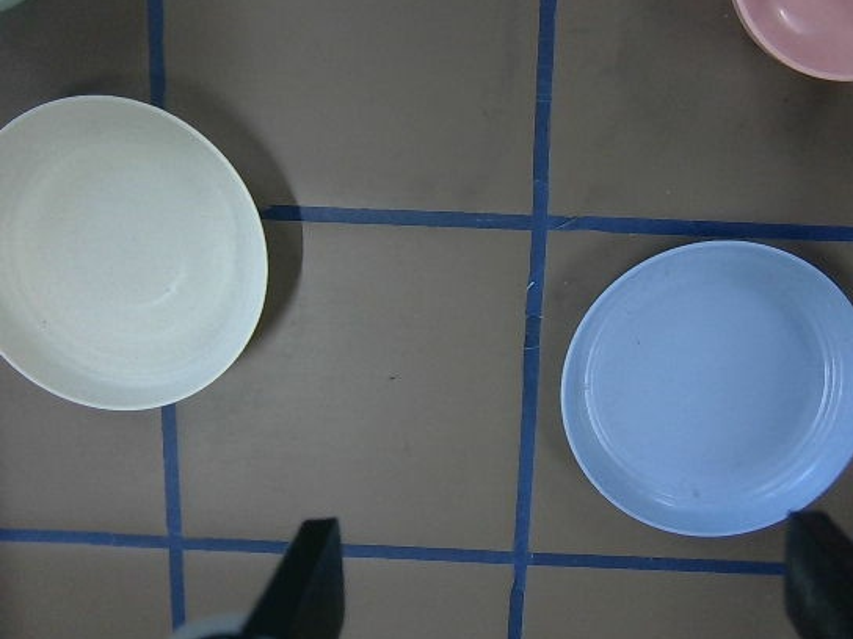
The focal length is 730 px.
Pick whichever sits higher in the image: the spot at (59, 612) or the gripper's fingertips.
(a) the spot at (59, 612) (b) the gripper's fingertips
b
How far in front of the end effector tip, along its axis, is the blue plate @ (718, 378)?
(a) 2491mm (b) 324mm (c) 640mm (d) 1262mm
b
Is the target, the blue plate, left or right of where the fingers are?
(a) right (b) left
a
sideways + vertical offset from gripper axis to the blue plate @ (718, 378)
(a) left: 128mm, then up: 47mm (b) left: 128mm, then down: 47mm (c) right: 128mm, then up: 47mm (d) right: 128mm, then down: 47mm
d
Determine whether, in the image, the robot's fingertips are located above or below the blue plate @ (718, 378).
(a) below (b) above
a
